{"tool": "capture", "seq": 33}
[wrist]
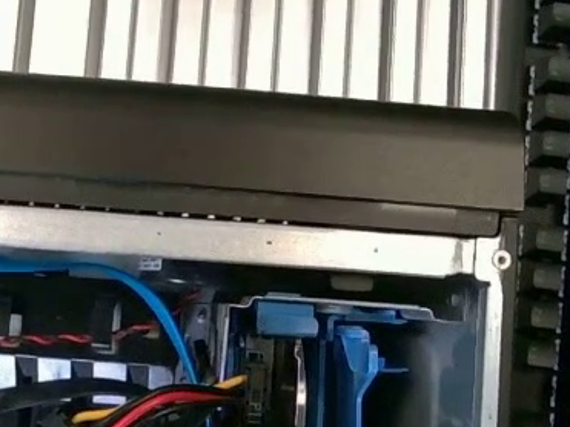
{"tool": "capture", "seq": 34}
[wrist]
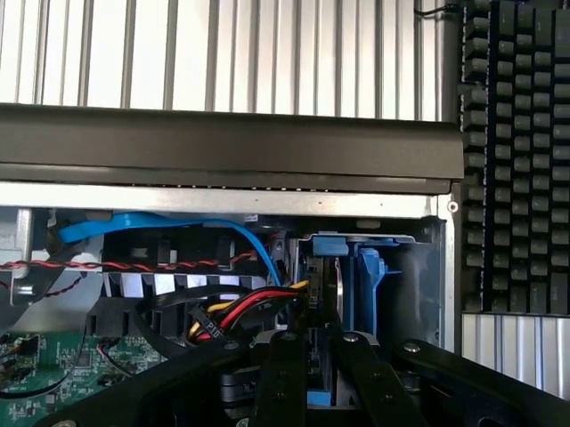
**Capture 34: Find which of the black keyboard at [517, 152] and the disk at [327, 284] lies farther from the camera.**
The black keyboard

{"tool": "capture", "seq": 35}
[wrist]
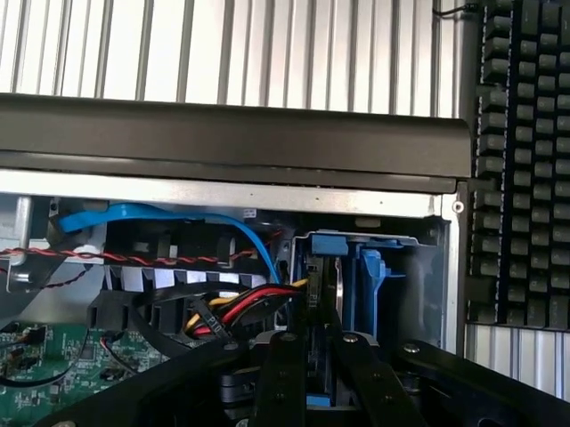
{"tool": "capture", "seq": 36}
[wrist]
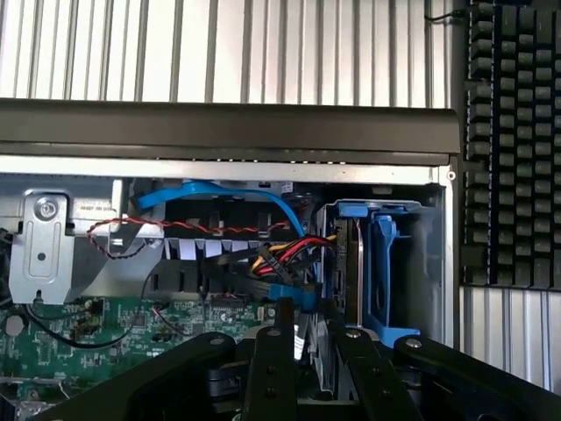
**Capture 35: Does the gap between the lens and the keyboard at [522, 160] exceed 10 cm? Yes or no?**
Yes

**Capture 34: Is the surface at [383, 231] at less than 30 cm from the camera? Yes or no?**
Yes

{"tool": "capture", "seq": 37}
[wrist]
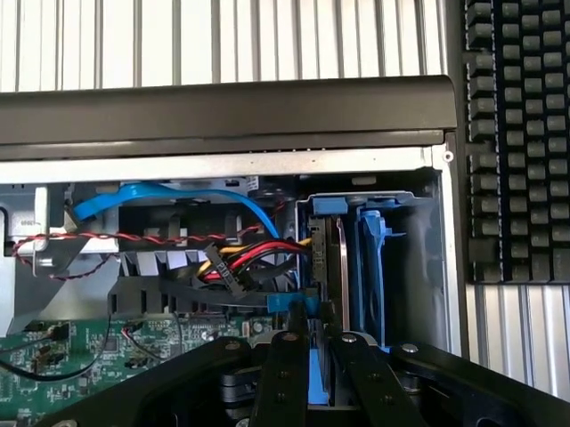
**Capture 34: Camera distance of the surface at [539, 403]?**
~7.7 cm

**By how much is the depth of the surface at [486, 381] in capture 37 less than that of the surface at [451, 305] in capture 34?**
7.6 cm

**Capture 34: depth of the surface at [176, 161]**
~15.4 cm

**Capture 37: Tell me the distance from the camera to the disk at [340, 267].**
~17.8 cm

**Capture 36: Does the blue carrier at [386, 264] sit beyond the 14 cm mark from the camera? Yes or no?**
Yes

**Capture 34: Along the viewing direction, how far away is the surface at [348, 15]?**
~34.7 cm

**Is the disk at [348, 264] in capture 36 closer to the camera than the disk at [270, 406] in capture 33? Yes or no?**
No

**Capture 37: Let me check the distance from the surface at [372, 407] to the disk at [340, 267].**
~10.8 cm

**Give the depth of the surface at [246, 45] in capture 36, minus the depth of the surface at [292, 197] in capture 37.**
18.7 cm

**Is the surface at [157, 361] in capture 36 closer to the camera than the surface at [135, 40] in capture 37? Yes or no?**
Yes

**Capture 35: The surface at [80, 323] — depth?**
~31.0 cm

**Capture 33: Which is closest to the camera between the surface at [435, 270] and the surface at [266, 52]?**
The surface at [435, 270]

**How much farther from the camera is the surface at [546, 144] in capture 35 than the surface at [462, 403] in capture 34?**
20.4 cm

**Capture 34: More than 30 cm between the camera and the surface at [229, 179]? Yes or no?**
No

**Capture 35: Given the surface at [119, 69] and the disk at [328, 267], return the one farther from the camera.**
The surface at [119, 69]

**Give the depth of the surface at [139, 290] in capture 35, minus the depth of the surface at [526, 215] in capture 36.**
-10.5 cm

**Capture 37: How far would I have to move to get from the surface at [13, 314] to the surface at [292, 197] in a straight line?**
~20.1 cm

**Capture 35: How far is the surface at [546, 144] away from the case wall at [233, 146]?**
~28.4 cm

